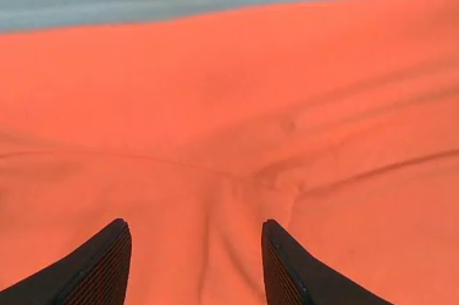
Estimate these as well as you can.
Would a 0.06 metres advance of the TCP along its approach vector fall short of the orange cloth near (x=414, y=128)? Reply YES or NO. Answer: YES
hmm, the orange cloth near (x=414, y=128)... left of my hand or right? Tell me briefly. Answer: Looks like right.
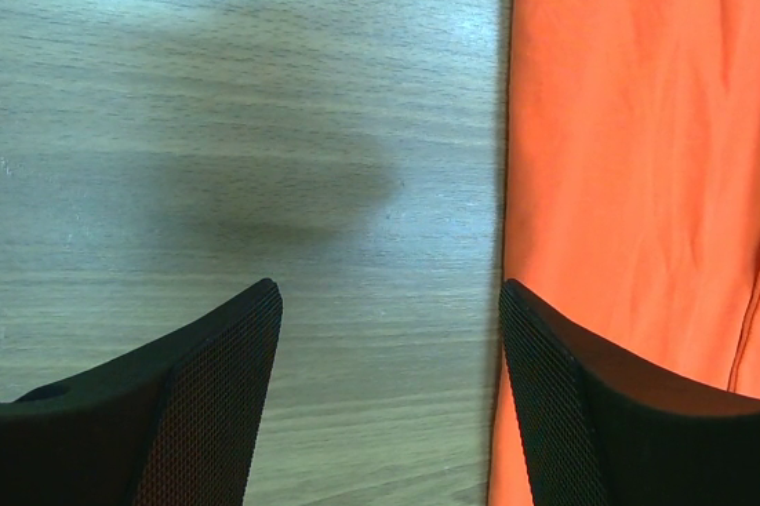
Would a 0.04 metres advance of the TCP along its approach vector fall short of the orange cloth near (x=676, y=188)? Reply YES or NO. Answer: YES
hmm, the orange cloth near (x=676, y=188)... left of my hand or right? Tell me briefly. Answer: Looks like right.
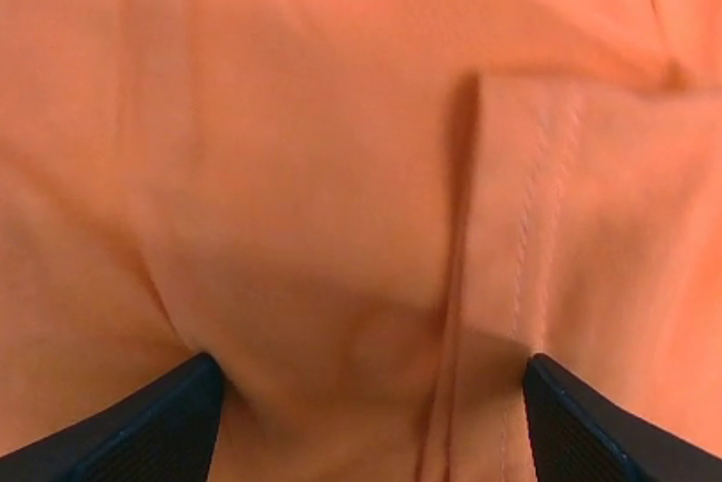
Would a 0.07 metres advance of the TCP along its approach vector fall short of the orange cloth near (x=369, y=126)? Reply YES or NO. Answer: NO
